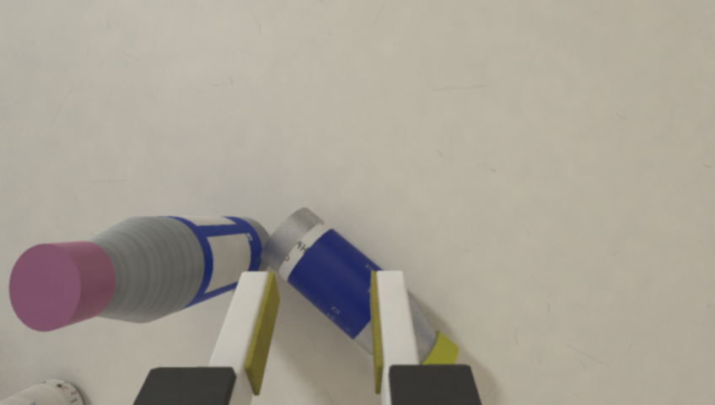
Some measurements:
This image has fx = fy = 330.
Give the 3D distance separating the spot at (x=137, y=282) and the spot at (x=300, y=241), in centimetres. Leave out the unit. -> 8.0
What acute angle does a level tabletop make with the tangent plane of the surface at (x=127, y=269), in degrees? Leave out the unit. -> 66
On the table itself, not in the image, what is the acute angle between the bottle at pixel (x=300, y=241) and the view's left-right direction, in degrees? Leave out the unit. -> 38
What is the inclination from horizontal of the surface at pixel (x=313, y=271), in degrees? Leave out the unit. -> 0
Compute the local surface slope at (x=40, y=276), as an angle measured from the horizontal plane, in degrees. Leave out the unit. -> 0
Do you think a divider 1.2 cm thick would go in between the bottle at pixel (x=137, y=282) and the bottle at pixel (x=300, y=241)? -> No
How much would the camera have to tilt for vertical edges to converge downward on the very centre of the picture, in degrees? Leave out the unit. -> 10
